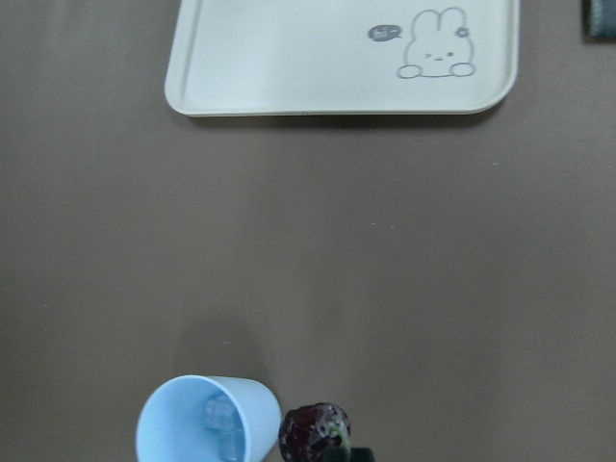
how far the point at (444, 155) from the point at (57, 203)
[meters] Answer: 0.379 m.
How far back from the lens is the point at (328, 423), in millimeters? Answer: 179 mm.
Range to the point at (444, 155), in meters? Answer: 0.344 m.
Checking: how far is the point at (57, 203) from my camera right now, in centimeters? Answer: 45.4 cm.
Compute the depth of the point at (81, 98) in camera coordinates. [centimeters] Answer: 47.7 cm.
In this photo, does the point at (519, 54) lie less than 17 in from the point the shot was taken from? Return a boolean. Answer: True
